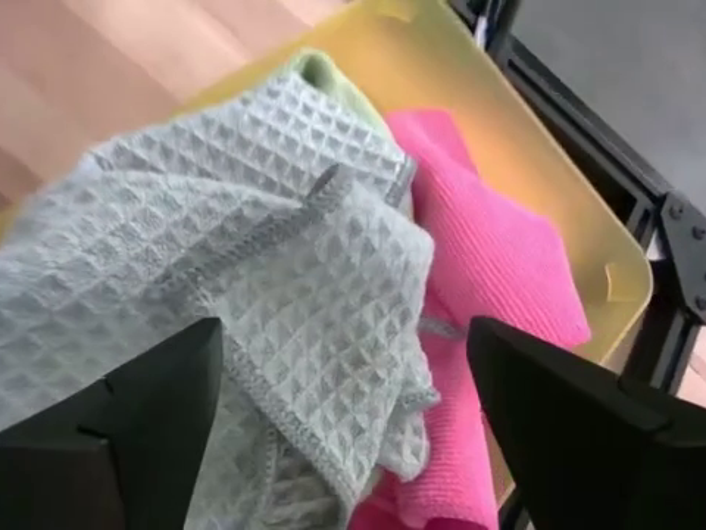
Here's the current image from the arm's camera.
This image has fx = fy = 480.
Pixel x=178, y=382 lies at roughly 7.7 centimetres from the camera.
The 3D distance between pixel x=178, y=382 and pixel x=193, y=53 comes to 21.7 centimetres.
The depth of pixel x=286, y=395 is 12.4 centimetres.
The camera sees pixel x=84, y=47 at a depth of 22.1 centimetres.
